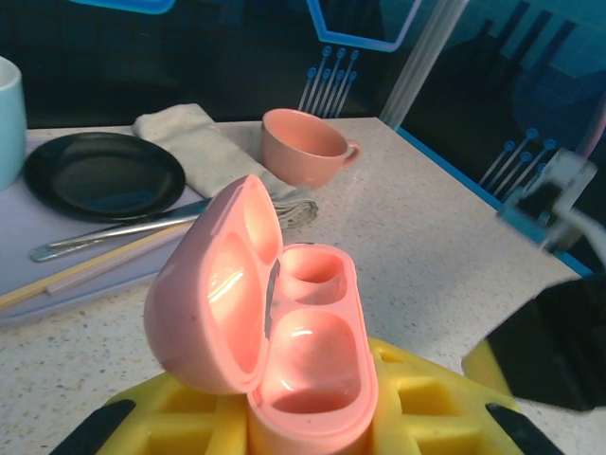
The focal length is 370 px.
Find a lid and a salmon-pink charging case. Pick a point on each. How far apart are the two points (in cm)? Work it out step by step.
Lid: pixel (206, 298), depth ≈ 4.9 cm
Salmon-pink charging case: pixel (306, 376), depth ≈ 6.6 cm
Difference in the image plane ≈ 2.2 cm
Depth difference = 6.6 − 4.9 = 1.7 cm
Straight-line distance = √(difference in the image plane² + depth difference²) = √(2.2² + 1.7²) = 2.8 cm
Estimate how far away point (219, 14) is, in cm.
47.5
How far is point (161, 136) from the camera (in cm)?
45.7
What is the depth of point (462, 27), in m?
0.72
